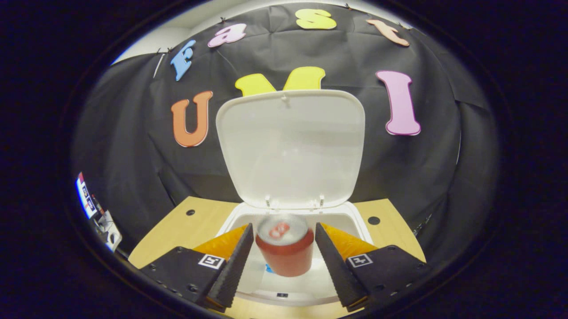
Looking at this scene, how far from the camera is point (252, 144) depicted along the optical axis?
0.18 m

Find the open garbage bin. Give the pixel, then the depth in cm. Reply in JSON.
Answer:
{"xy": [354, 222], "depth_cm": 18.3}

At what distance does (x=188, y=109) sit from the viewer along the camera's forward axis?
54.7cm

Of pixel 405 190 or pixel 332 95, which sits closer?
pixel 332 95

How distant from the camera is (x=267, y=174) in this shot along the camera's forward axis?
0.21m

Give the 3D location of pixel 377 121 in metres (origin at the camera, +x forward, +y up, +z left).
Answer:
(0.413, 0.175, -0.333)

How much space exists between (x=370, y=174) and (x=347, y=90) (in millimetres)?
385

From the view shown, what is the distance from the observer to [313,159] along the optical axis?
0.19 meters

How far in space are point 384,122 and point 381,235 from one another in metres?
0.48

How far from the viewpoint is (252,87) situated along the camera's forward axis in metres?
0.47

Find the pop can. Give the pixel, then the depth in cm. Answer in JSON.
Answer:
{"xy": [285, 245], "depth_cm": 10.2}

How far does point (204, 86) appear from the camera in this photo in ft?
1.62

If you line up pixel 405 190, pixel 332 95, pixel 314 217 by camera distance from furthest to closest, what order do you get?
pixel 405 190, pixel 314 217, pixel 332 95

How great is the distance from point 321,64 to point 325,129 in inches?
17.27

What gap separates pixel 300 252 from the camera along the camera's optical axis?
0.344 ft

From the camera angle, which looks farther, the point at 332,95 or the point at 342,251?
the point at 332,95

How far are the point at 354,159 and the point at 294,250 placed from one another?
0.15 metres

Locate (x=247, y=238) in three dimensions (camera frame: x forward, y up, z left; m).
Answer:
(0.112, -0.080, 0.036)

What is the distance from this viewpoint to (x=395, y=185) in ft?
1.65
